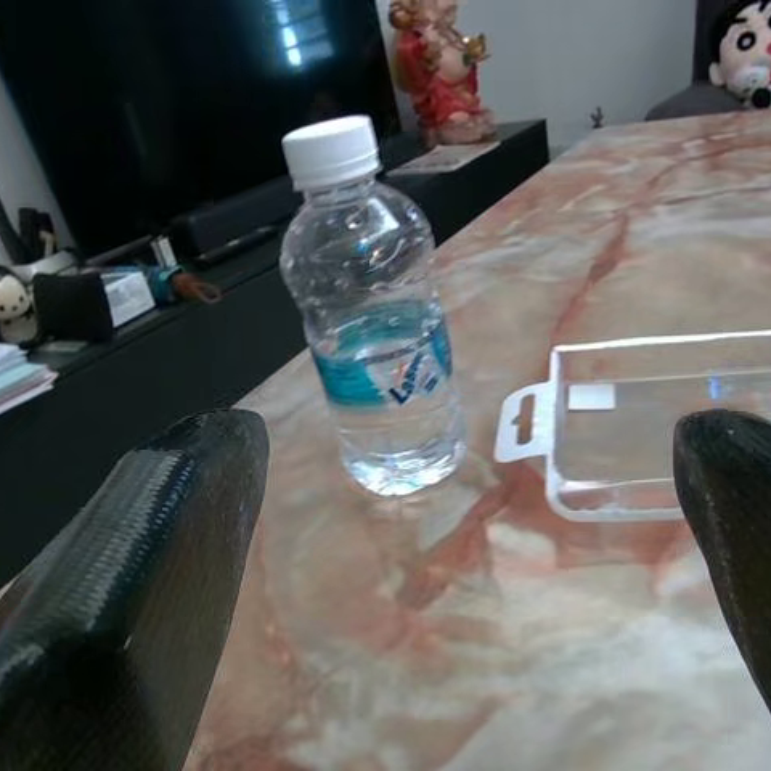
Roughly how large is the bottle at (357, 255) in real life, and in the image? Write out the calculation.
True size ≈ 13.1 cm
Edges: (315, 126), (431, 483)
Size in pixels = √((431 - 315)² + (483 - 126)²) = 375 px
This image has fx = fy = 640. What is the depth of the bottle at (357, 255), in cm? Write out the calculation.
Distance = focal length × true size / size in pixels = 640 × 13.1 / 375 = 22.4 cm
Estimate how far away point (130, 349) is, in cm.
85.8
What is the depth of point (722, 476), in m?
0.084
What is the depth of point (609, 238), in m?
0.437
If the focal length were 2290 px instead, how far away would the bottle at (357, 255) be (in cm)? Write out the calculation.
Distance = focal length × true size / size in pixels = 2290 × 13.1 / 375 = 80.0 cm
